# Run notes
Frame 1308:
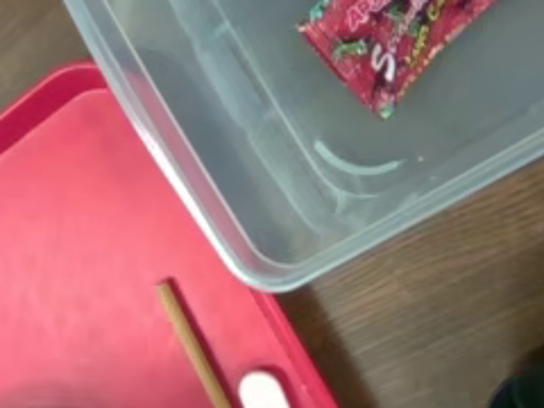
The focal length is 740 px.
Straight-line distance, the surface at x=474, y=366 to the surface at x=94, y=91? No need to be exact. 227 millimetres
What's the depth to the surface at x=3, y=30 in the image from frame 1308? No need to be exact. 392 millimetres
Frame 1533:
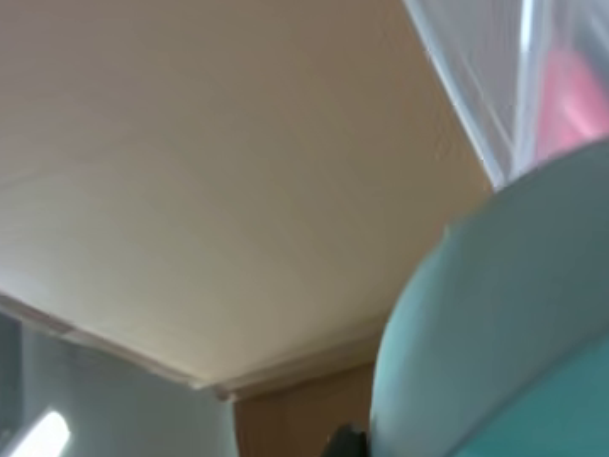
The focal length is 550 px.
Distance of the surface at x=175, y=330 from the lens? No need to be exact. 1041 millimetres
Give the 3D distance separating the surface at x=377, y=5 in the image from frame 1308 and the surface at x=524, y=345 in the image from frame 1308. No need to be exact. 159 millimetres
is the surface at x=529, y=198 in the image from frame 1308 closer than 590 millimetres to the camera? yes
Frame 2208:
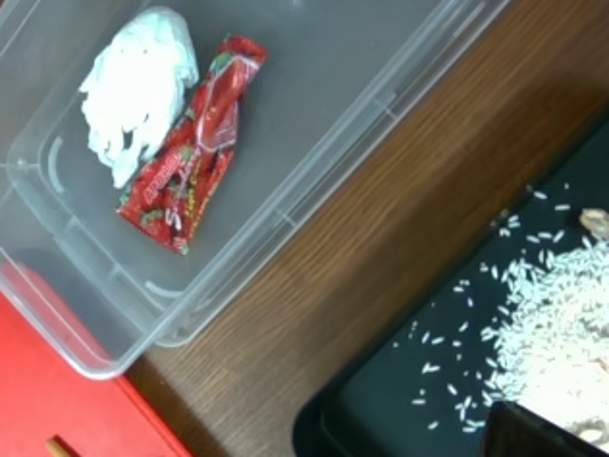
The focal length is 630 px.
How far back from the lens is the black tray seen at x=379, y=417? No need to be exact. 378 millimetres
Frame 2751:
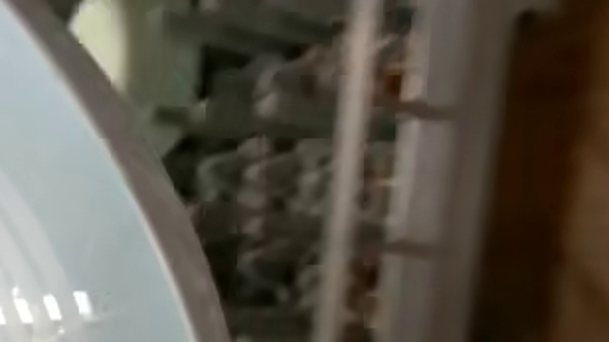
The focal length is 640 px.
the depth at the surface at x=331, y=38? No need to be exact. 367 millimetres
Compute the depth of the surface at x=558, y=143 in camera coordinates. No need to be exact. 279 millimetres
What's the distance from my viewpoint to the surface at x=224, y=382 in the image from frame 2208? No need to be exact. 397 millimetres
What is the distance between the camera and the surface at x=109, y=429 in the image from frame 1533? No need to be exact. 2625 millimetres
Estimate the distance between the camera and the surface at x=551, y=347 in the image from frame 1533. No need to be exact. 59 millimetres
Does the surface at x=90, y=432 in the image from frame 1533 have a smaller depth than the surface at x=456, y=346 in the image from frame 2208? no
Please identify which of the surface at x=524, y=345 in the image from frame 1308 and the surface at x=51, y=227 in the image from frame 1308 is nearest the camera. the surface at x=524, y=345 in the image from frame 1308
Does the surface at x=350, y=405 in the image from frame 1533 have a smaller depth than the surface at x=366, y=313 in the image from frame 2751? no
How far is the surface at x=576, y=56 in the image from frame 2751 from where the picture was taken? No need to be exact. 278 millimetres
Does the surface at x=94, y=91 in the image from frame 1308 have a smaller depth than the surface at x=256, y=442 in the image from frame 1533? yes
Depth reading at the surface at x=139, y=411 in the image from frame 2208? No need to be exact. 403 millimetres
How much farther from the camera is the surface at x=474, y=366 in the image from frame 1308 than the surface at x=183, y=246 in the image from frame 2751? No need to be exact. 247 millimetres
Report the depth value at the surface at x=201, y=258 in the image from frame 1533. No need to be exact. 878 millimetres
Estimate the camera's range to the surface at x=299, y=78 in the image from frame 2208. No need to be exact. 381 millimetres
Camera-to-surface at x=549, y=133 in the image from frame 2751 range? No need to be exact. 282 millimetres
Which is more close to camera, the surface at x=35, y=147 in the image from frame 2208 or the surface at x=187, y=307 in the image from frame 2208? the surface at x=187, y=307 in the image from frame 2208
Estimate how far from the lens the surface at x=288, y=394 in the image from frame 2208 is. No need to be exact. 390 millimetres
